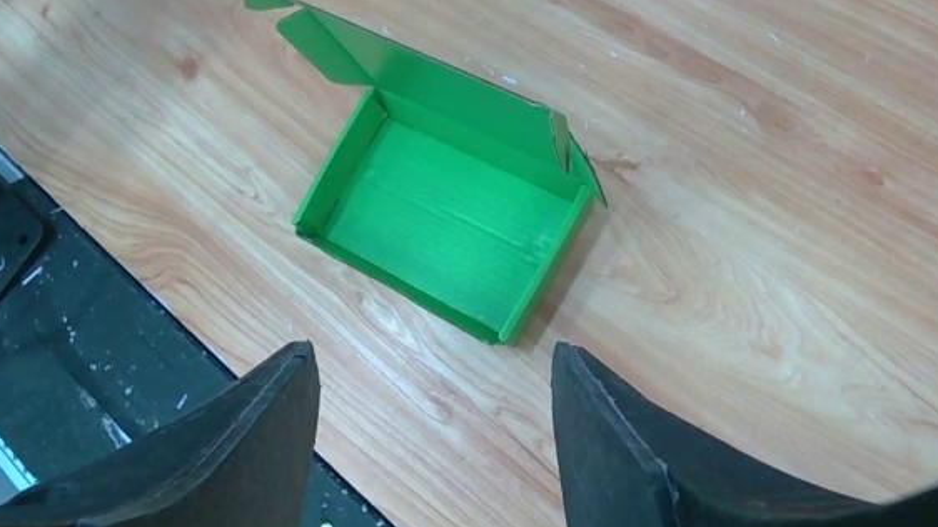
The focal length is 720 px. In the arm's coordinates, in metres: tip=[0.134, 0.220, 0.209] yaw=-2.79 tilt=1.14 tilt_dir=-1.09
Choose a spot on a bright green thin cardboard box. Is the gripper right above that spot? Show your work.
Bright green thin cardboard box: pixel (453, 194)
Going straight down, the gripper lands at: (536, 410)
Offset right in the image ≈ -0.039 m
Offset up in the image ≈ 0.109 m
Image right, in the arm's axes = (cos(yaw), sin(yaw)) = (cos(-2.79), sin(-2.79)) = (-0.939, -0.344)
Image up, in the arm's axes = (-sin(yaw), cos(yaw)) = (0.344, -0.939)
Move = offset right · image right + offset up · image up = -0.039 · (-0.939, -0.344) + 0.109 · (0.344, -0.939) = (0.074, -0.089) m
Target = tip + move = (0.134, 0.220) + (0.074, -0.089) = (0.208, 0.131) m
Length of the move = √(0.074² + (-0.089)²) = 0.116 m
Lined up (within 0.02 m)? 0.116 ≥ 0.02, so no
